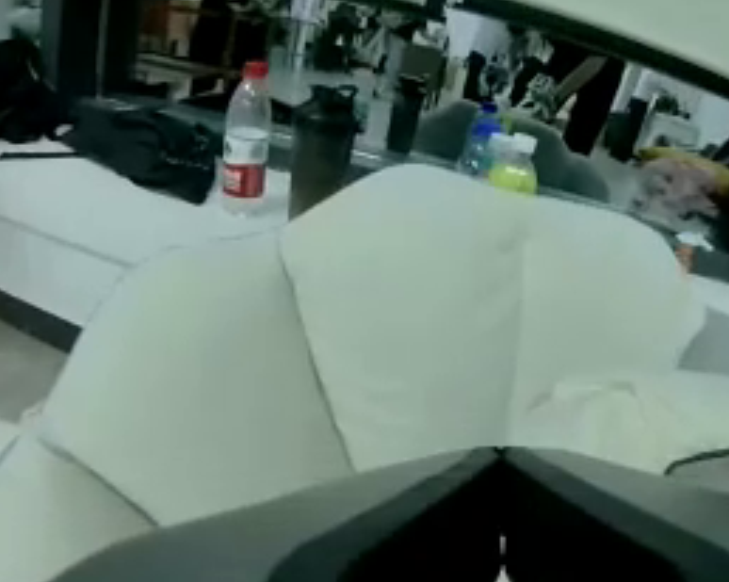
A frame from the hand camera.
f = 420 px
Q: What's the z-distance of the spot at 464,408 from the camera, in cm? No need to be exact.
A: 41 cm
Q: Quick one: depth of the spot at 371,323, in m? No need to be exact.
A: 0.41 m
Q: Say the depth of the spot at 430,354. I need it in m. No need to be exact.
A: 0.40 m
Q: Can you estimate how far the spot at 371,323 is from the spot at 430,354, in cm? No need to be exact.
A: 6 cm
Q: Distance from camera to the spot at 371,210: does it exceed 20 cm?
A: Yes
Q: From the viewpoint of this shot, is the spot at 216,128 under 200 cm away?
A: Yes
